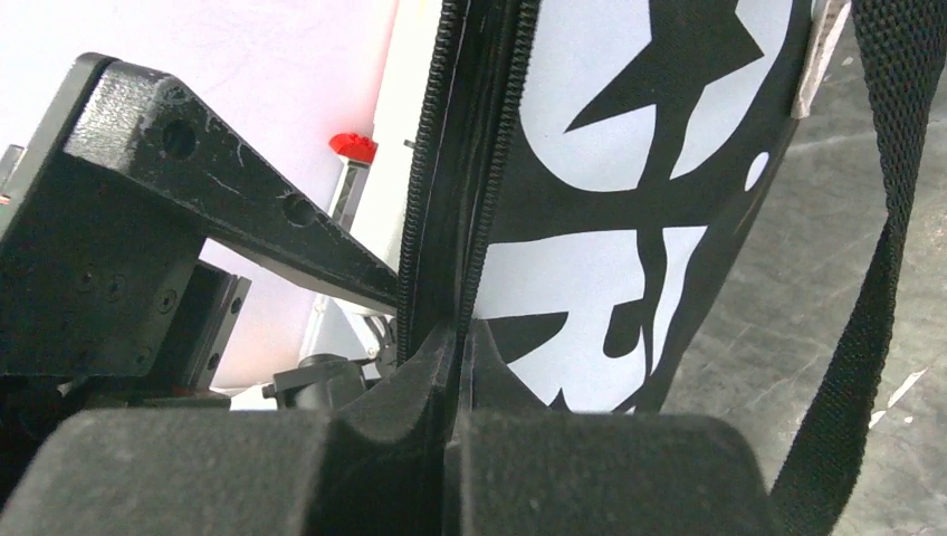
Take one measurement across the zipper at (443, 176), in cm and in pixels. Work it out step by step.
True span ≈ 2.0 cm
Edge pixels: (411, 170), (500, 188)
Span in the image = √((500 − 411)² + (188 − 170)²) = 91 px
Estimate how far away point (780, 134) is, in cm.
20.0
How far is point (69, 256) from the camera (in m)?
0.092
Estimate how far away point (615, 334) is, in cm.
19.9
